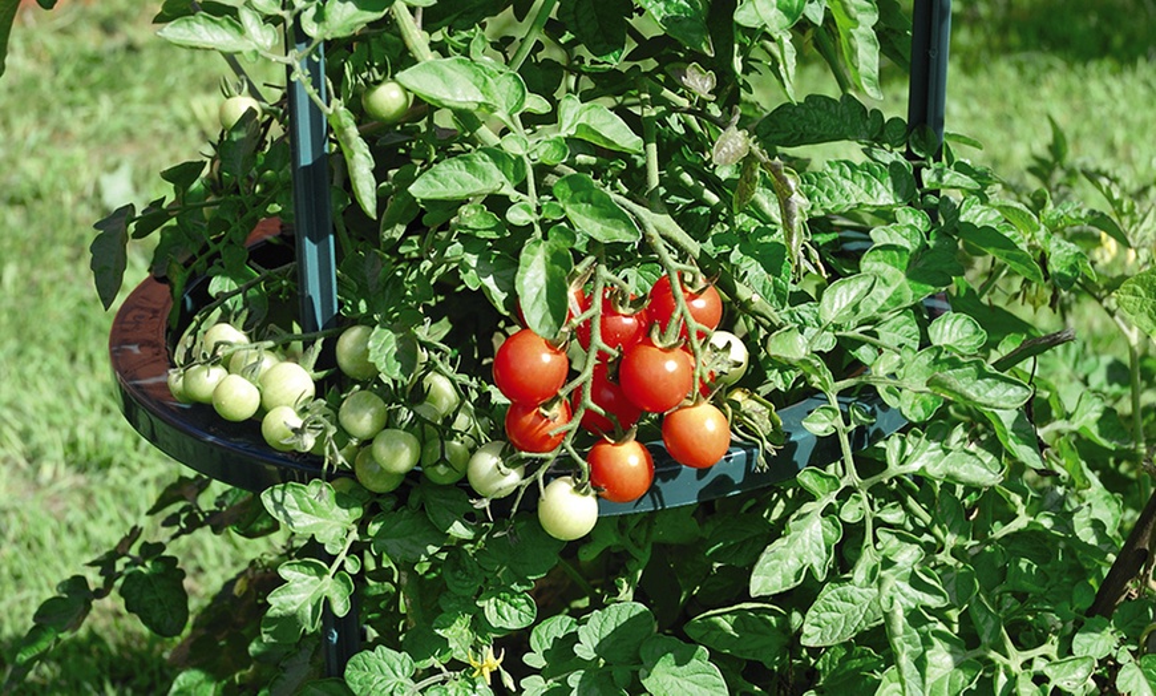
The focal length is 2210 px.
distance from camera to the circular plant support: 102 centimetres
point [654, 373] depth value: 92 centimetres
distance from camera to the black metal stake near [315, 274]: 101 centimetres
